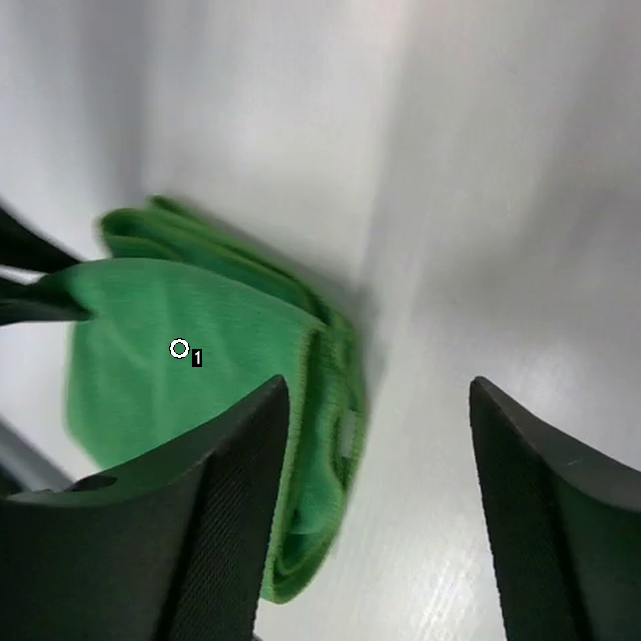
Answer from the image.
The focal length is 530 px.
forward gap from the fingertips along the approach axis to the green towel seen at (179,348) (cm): 5
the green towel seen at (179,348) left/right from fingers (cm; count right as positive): -8
